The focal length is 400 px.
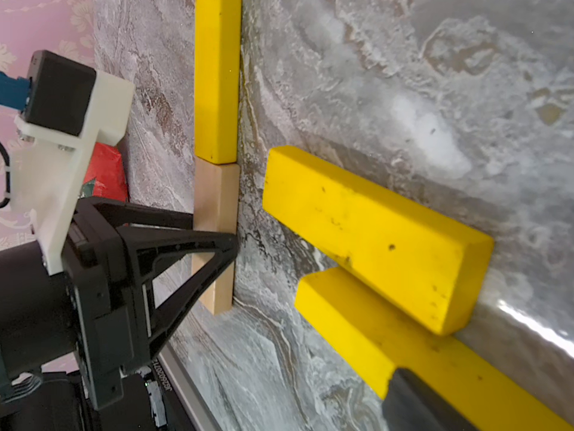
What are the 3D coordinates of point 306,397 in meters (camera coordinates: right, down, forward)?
(0.006, 0.084, 0.222)

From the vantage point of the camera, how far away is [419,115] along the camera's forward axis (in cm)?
14.9

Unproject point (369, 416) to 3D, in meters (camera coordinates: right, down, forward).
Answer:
(0.030, 0.076, 0.191)

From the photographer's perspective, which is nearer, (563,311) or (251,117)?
(563,311)

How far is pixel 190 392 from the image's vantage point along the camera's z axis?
35.4 cm

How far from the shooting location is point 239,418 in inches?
11.12

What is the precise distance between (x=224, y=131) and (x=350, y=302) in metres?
0.12

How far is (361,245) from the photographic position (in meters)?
0.16

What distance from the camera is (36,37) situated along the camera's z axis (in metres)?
0.46

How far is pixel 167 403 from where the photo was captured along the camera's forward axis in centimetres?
36.7

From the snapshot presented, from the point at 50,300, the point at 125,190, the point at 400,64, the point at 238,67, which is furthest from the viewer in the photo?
the point at 125,190

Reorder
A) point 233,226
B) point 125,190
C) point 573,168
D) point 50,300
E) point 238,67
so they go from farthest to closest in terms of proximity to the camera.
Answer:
point 125,190, point 233,226, point 238,67, point 50,300, point 573,168

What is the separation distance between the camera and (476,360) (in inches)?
5.77

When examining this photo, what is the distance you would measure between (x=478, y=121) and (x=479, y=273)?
4.2 cm

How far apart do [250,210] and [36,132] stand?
124mm

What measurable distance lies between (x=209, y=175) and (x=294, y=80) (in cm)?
7.6

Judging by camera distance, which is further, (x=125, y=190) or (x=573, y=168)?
(x=125, y=190)

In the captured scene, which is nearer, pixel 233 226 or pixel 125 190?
pixel 233 226

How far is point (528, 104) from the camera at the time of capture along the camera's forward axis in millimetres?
126

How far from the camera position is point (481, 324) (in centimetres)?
14.8

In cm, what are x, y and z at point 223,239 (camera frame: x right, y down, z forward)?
(-3.8, 1.2, 23.4)

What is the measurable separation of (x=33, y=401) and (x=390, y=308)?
32.0 cm

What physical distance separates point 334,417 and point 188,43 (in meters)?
0.22
